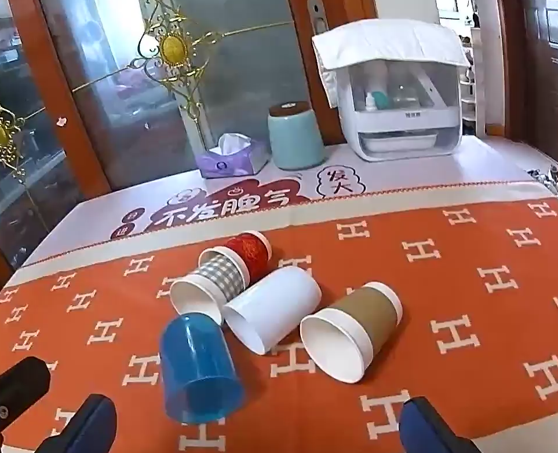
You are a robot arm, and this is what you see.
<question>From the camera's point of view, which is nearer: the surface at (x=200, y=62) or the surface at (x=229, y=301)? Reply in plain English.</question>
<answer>the surface at (x=229, y=301)</answer>
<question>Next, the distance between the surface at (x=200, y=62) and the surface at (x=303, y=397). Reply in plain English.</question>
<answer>~78.7 cm</answer>
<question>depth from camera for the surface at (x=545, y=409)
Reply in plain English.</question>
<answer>Roughly 22.3 cm.</answer>
